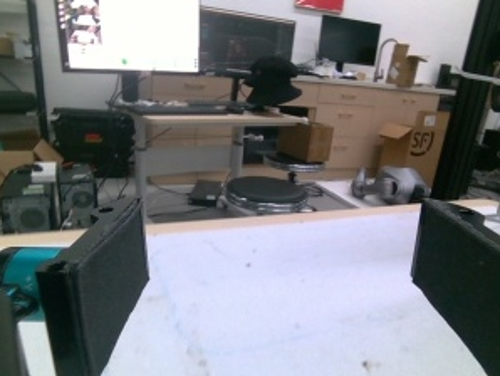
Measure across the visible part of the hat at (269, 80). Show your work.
Actual size ≈ 23.6 cm
Edges: (249, 85), (296, 75)
Size in pixels = √((296 - 249)² + (85 - 75)²) = 48 px
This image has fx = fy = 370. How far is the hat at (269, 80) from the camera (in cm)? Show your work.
Depth = focal length · actual size / size in pixels = 370 · 23.6 / 48 = 181.9 cm
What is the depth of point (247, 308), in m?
0.308
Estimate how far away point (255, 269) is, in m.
0.369
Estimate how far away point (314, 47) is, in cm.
332.7
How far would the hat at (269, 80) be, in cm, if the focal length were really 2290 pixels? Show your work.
Depth = focal length · actual size / size in pixels = 2290 · 23.6 / 48 = 1125.9 cm
